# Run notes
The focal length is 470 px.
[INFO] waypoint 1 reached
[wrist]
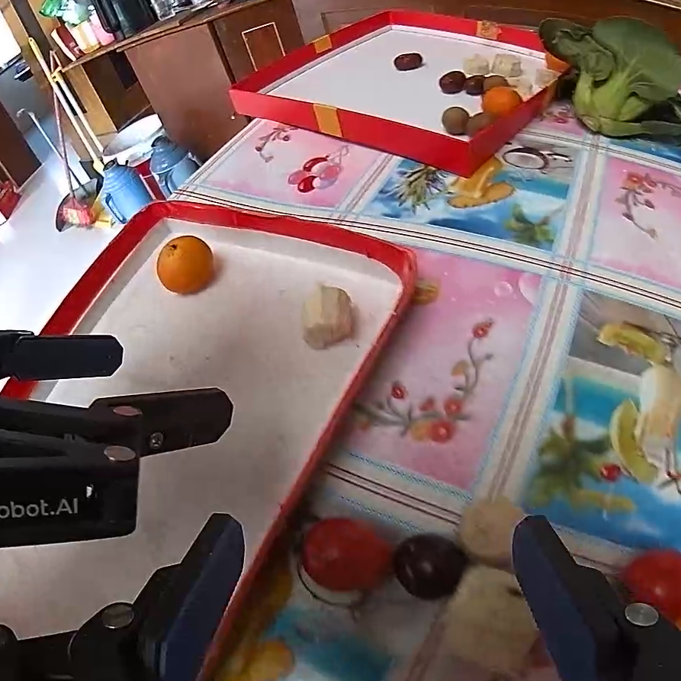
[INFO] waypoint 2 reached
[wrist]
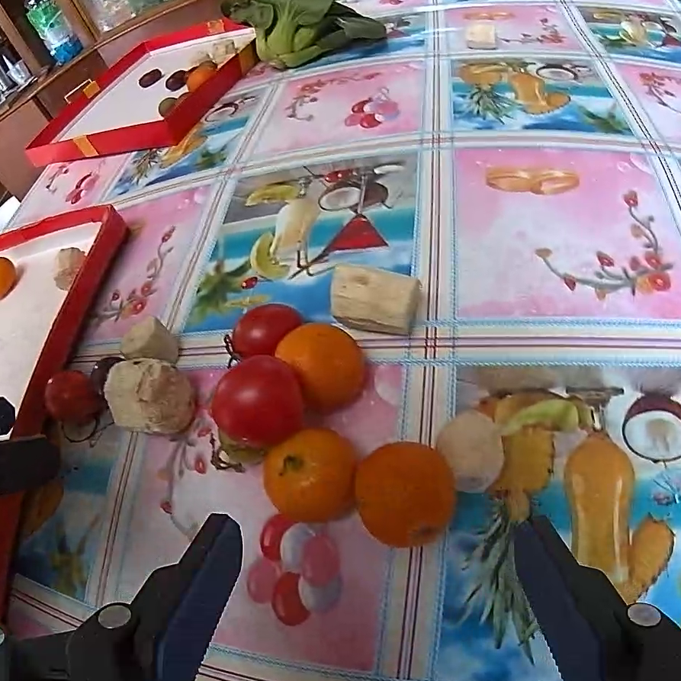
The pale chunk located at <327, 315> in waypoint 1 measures 3 cm across.
